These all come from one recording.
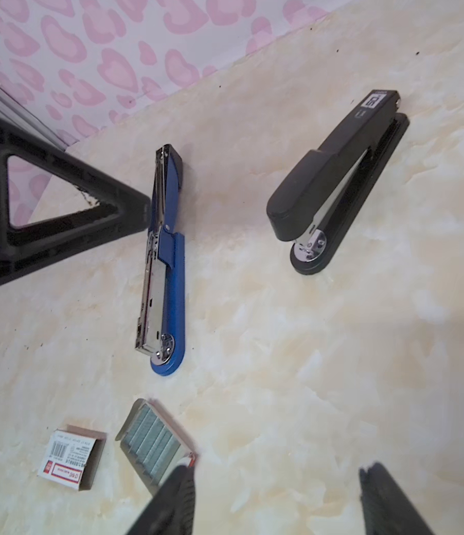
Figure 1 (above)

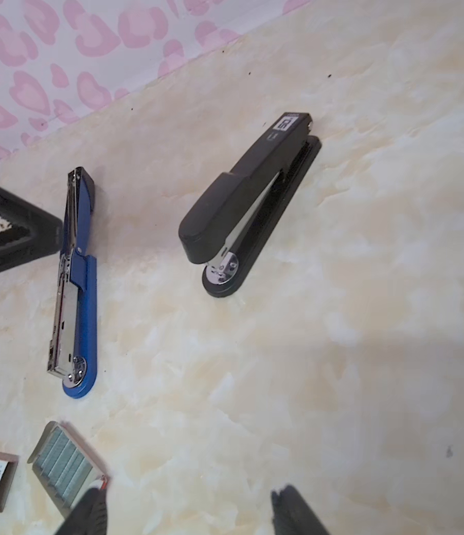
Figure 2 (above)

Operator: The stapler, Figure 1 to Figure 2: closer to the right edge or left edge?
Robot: left edge
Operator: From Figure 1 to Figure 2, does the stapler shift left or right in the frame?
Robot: left
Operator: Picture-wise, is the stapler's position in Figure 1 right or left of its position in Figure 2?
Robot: right
